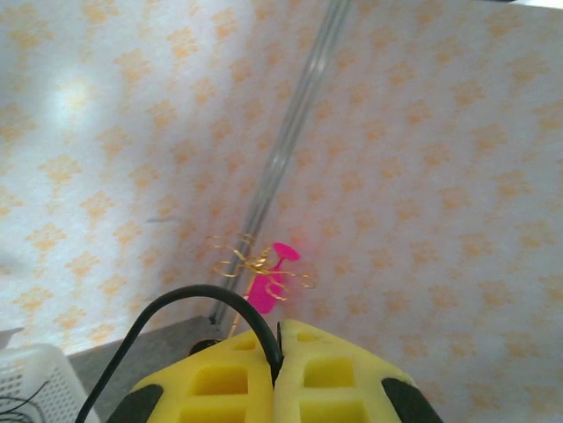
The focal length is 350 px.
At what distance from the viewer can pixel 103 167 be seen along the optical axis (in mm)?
584

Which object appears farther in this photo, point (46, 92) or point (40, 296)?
point (40, 296)

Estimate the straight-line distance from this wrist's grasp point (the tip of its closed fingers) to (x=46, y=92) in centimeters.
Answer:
53.6

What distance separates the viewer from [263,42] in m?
0.698

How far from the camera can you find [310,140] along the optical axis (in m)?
0.850

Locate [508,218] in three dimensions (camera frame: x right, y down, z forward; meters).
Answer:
(0.412, 0.012, 0.609)

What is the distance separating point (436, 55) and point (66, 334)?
920mm

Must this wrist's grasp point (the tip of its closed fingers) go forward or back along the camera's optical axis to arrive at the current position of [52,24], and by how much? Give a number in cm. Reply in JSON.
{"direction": "forward", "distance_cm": 34.9}

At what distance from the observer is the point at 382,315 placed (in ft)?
2.466

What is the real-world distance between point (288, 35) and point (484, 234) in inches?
22.04

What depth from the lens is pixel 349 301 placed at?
31.37 inches

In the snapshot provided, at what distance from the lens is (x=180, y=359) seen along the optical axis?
0.815 meters

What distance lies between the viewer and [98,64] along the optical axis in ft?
1.650

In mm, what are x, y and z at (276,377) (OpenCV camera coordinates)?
(0, 31, 64)

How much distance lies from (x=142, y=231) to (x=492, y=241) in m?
0.674

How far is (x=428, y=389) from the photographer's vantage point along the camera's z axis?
695 mm

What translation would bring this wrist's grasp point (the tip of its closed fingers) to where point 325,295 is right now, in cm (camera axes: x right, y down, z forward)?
(11.4, 16.6, 74.1)

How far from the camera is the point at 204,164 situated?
0.742 meters

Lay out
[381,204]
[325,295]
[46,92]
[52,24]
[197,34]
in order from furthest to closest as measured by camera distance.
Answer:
[325,295]
[381,204]
[197,34]
[46,92]
[52,24]

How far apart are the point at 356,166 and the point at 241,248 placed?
38.5 centimetres

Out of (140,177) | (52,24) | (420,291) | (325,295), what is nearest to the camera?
(52,24)

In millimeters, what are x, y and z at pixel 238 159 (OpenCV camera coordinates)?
(-90, -124, 808)

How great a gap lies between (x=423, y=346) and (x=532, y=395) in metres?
0.184

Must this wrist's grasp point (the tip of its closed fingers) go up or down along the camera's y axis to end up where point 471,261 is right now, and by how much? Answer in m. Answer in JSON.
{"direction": "down", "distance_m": 0.058}

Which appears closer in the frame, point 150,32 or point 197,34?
point 150,32

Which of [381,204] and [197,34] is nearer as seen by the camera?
[197,34]

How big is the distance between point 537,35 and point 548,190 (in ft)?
0.855
